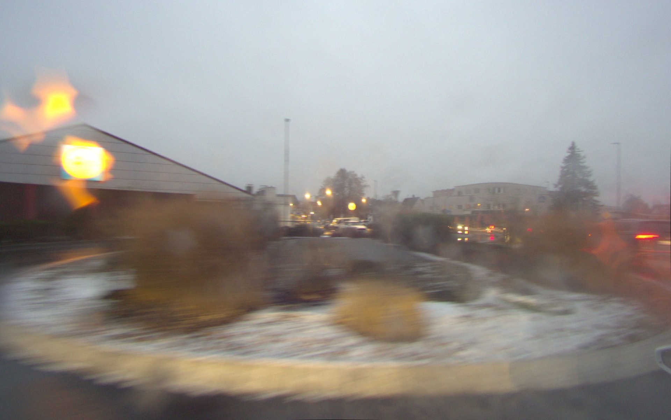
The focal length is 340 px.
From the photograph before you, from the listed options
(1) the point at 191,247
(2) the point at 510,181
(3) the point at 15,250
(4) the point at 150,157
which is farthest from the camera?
(2) the point at 510,181

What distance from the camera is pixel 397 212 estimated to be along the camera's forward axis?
12.2 m

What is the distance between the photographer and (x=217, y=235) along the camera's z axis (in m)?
4.18

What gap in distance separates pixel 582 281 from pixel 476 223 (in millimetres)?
6486

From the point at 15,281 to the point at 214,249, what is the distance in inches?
186

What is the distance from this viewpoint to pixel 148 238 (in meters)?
4.48

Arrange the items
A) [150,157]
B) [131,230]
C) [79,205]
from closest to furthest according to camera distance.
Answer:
[131,230] → [79,205] → [150,157]

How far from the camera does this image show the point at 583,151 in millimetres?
56447

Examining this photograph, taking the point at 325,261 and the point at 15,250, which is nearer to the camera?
the point at 325,261

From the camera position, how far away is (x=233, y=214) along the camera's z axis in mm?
4300

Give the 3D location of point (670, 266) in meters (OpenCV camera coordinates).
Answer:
(11.10, 1.72, 11.50)

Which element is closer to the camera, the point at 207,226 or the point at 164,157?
the point at 207,226

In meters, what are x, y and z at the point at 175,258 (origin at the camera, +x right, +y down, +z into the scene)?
(-2.01, 0.55, 4.25)

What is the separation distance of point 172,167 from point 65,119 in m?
7.61

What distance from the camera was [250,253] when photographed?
14.4 ft

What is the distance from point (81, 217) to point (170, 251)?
18.1 metres

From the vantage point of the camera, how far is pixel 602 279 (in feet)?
21.0

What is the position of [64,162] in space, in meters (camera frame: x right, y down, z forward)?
(-19.84, -3.48, 24.92)

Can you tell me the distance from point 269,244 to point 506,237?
10047 mm

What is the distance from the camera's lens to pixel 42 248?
16859 millimetres

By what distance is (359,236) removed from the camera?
1374 cm

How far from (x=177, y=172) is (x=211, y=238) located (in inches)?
1067

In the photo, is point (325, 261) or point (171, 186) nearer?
point (325, 261)
